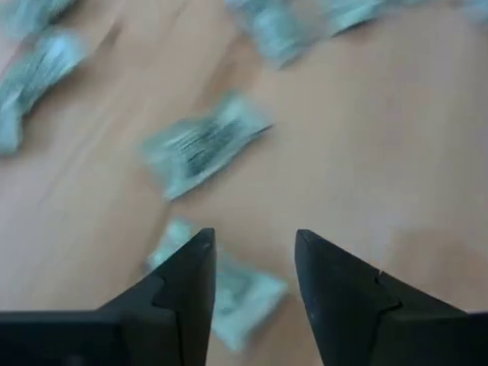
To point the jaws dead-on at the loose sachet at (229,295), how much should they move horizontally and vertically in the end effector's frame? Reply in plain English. To center the loose sachet at (229,295) on the tool axis, the gripper moves 0.9 cm to the left and 3.6 cm down.
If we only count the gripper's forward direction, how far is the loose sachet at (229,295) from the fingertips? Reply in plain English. The approach-axis offset between the TCP and the loose sachet at (229,295) is 1.9 cm.
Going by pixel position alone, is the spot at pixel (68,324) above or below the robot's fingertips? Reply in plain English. In the frame, the spot at pixel (68,324) is below the robot's fingertips.
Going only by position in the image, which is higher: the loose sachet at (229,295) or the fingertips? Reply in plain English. In the image, the fingertips appear higher than the loose sachet at (229,295).
